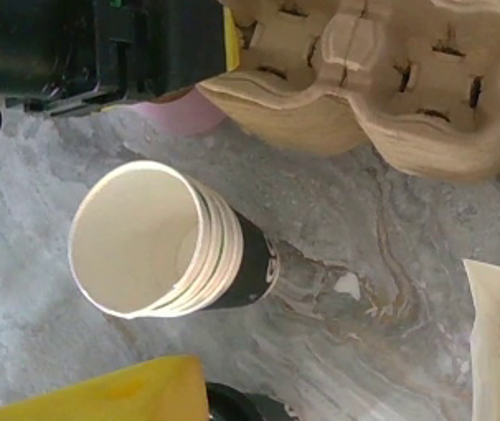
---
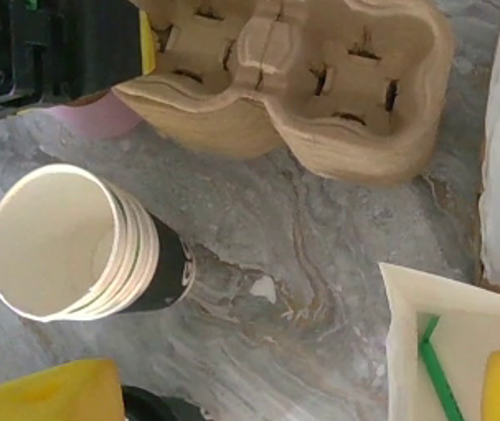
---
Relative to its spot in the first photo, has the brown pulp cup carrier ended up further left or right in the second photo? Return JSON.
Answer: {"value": "left"}
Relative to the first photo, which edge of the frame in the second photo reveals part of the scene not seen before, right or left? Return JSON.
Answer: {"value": "right"}
